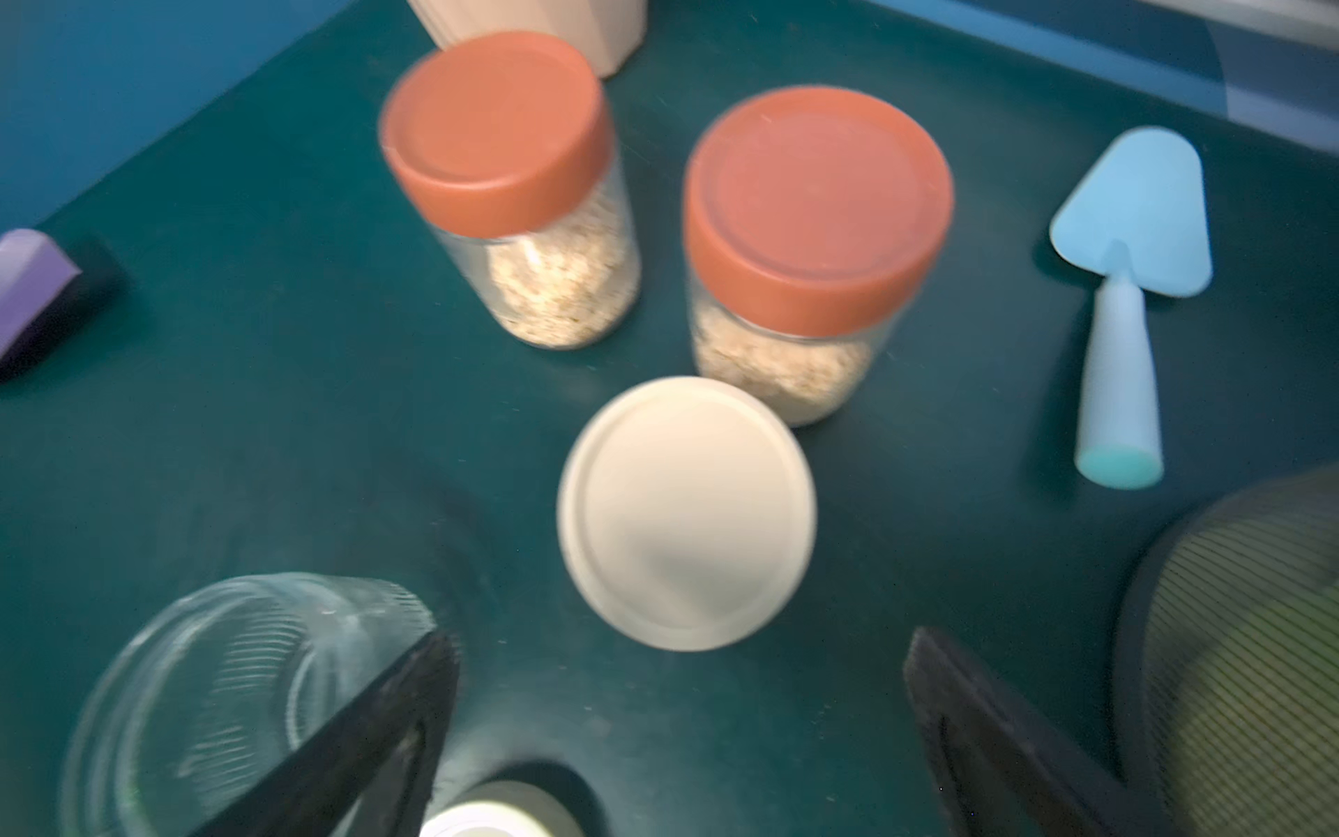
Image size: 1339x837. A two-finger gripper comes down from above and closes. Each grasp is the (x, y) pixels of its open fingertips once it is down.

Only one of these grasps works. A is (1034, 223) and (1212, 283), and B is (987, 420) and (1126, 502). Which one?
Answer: A

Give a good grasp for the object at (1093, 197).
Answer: [[1049, 279], [1174, 337]]

